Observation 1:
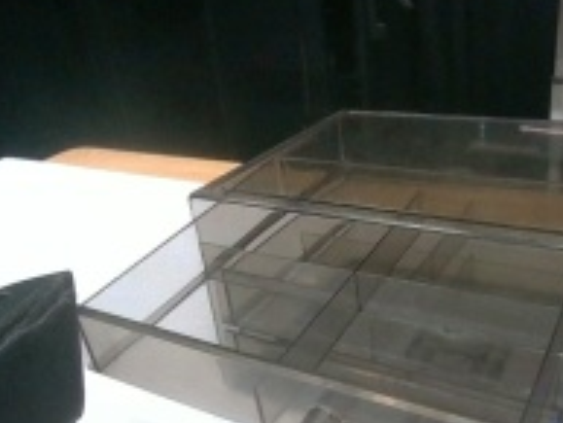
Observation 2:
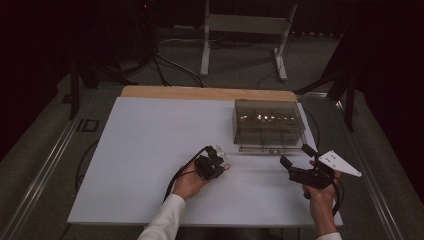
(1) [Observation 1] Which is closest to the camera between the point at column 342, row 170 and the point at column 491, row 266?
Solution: It looks like the point at column 491, row 266 is nearer.
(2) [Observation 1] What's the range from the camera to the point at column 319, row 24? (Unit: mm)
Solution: 1673 mm.
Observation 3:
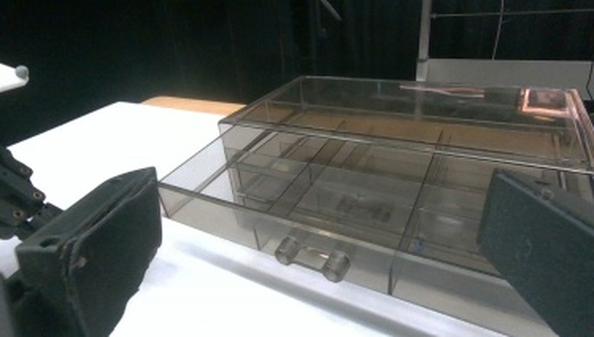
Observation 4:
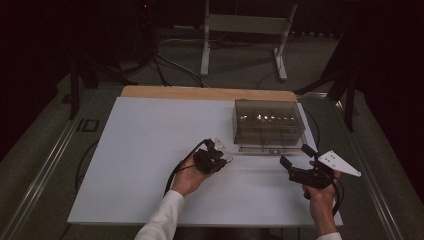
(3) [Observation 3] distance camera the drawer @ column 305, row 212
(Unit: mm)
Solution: The drawer @ column 305, row 212 sits about 261 mm away.
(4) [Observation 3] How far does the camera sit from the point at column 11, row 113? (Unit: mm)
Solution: About 1001 mm from the camera.
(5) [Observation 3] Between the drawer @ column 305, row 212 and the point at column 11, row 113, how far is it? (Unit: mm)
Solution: Around 1158 mm, point to point.
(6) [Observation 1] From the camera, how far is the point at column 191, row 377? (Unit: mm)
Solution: Approximately 193 mm.
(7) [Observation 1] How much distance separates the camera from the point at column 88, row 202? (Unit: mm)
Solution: Close to 573 mm.
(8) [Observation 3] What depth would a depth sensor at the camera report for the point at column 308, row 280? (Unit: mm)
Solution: I'd say 255 mm.
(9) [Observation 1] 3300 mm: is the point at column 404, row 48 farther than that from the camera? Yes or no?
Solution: no
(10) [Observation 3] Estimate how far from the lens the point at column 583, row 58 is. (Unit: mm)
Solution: Roughly 1598 mm from the viewpoint.
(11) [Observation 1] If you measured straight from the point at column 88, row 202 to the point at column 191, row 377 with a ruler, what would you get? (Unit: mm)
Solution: Estimated: 410 mm.
